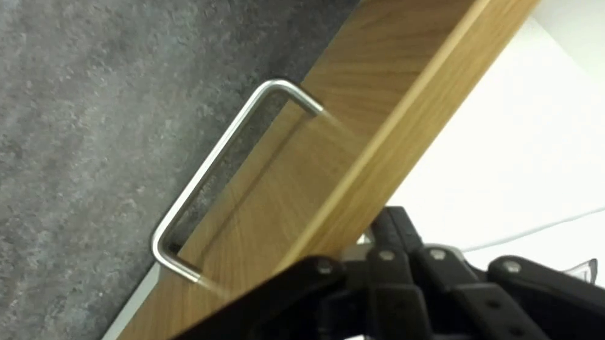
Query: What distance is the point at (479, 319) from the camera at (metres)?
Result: 0.093 m
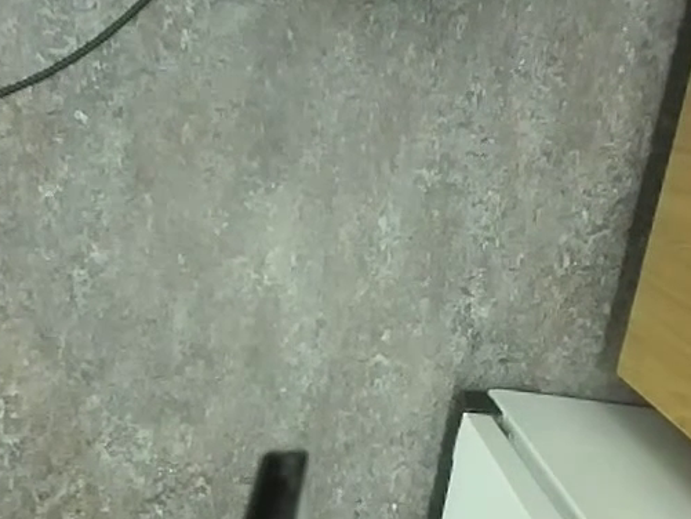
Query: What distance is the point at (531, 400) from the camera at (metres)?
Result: 1.450 m
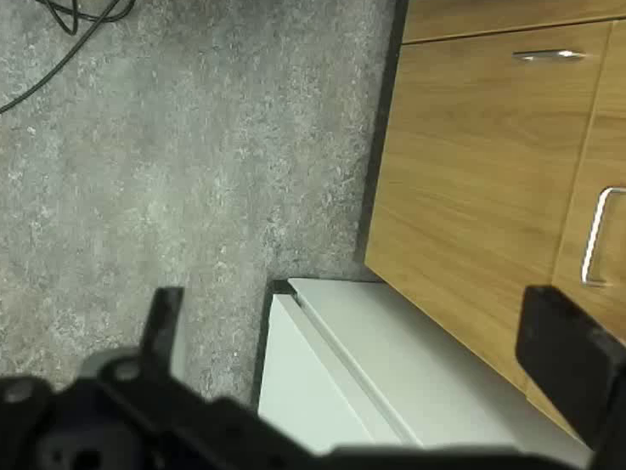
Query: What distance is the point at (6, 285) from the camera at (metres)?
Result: 1.344 m
